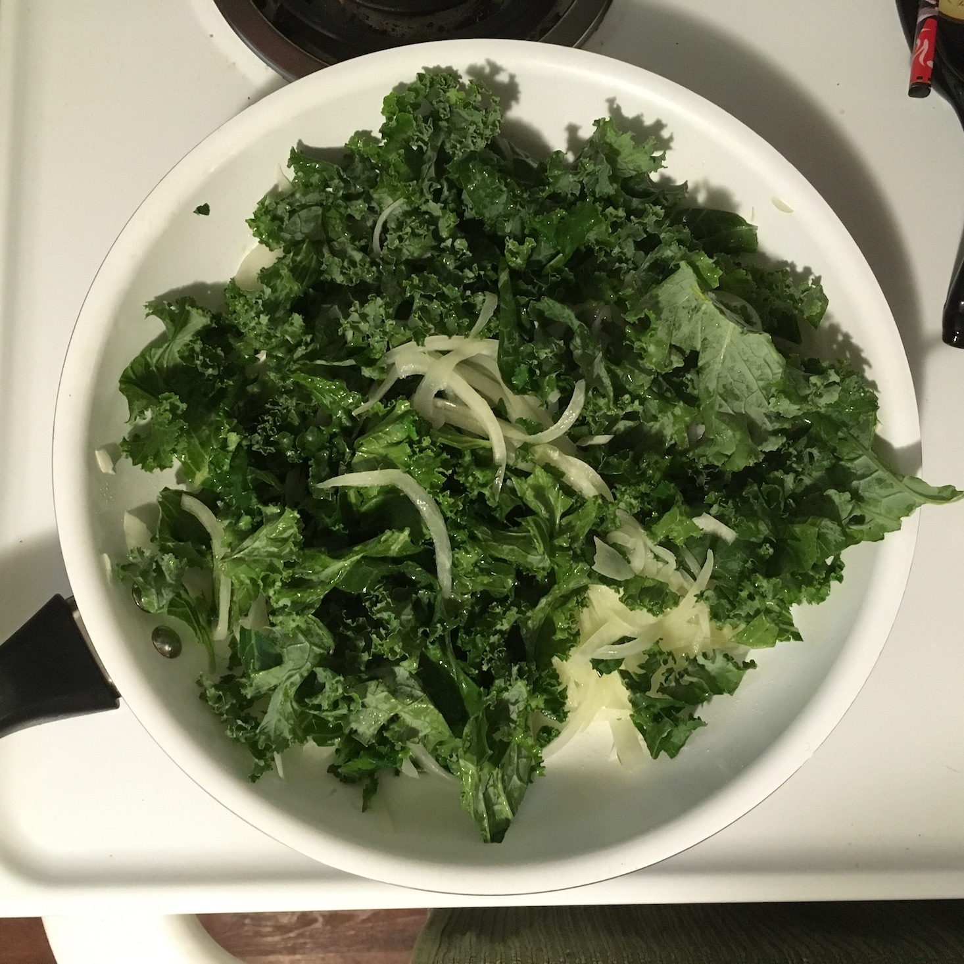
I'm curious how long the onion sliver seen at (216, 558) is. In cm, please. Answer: 4.9 cm.
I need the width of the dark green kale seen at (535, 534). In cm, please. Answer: 25.5 cm.
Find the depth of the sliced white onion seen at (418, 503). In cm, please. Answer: 38.8 cm.
